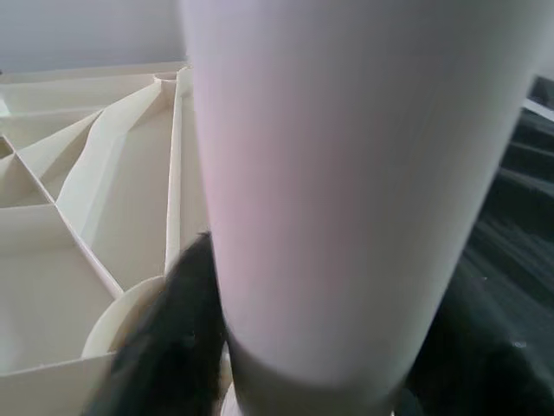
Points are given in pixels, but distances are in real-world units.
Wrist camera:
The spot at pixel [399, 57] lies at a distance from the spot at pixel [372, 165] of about 1.3 cm.
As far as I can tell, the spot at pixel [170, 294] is 6.3 cm from the camera.
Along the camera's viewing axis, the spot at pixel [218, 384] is 6.4 cm out.
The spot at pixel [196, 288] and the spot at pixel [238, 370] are 1.8 cm apart.
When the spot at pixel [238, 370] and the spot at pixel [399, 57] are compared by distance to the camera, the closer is the spot at pixel [399, 57].
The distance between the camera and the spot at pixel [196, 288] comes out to 6.4 cm.
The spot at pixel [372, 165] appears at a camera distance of 4.6 cm.
